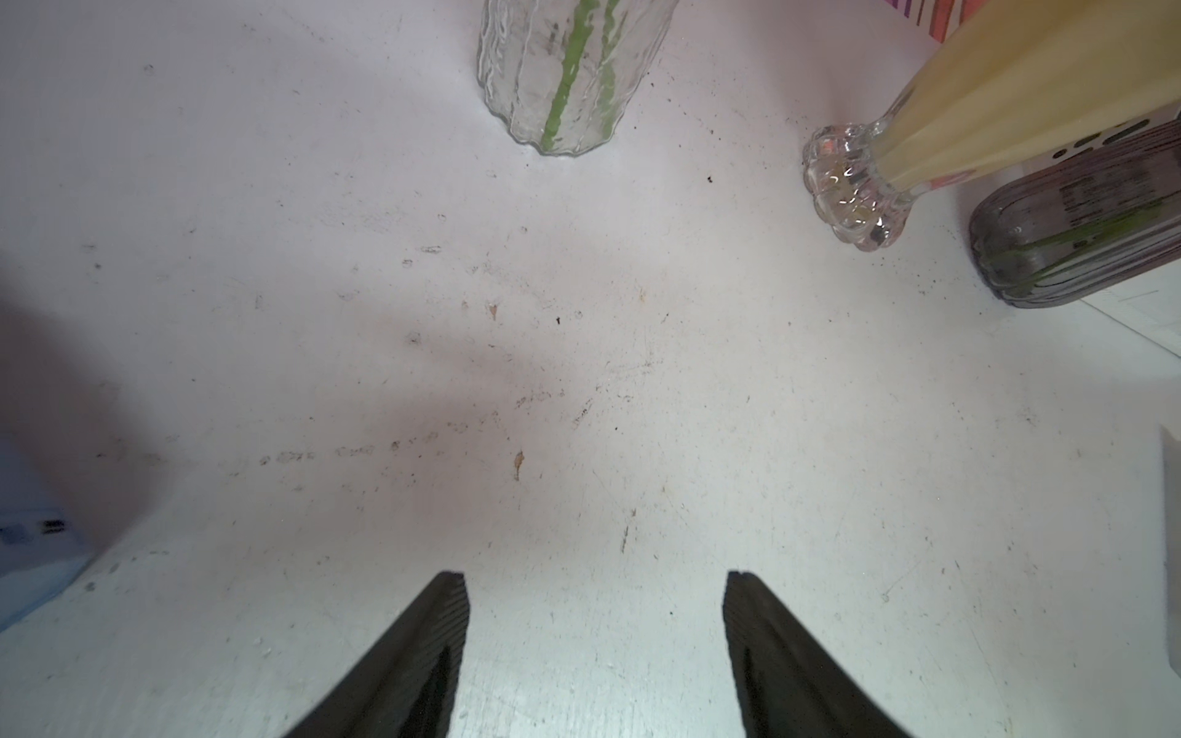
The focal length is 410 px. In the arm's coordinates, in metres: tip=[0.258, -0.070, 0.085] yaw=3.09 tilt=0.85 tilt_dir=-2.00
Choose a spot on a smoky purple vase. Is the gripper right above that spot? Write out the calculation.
Smoky purple vase: at (1073, 243)
Spot straight below the gripper: (519, 557)
Gap right in the image ≈ 0.392 m
Gap up in the image ≈ 0.187 m
Image right, in the arm's axes = (cos(yaw), sin(yaw)) = (cos(3.09), sin(3.09)) = (-0.999, 0.052)
Image up, in the arm's axes = (-sin(yaw), cos(yaw)) = (-0.052, -0.999)
Move = gap right * image right + gap up * image up = 0.392 * (-0.999, 0.052) + 0.187 * (-0.052, -0.999) = (-0.401, -0.166) m
Target = tip + move = (0.258, -0.070) + (-0.401, -0.166) = (-0.143, -0.236) m
Distance to move = sqrt((-0.401)^2 + (-0.166)^2) = 0.434 m
Lined up (within 0.02 m)? 0.434 >= 0.02, so no
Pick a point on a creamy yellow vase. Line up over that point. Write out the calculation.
Creamy yellow vase: at (1022, 77)
Spot straight below the gripper: (519, 557)
Gap right in the image ≈ 0.201 m
Gap up in the image ≈ 0.194 m
Image right, in the arm's axes = (cos(yaw), sin(yaw)) = (cos(3.09), sin(3.09)) = (-0.999, 0.052)
Image up, in the arm's axes = (-sin(yaw), cos(yaw)) = (-0.052, -0.999)
Move = gap right * image right + gap up * image up = 0.201 * (-0.999, 0.052) + 0.194 * (-0.052, -0.999) = (-0.211, -0.183) m
Target = tip + move = (0.258, -0.070) + (-0.211, -0.183) = (0.047, -0.253) m
Distance to move = sqrt((-0.211)^2 + (-0.183)^2) = 0.279 m
Already lined up (within 0.02 m)? 0.279 >= 0.02, so no
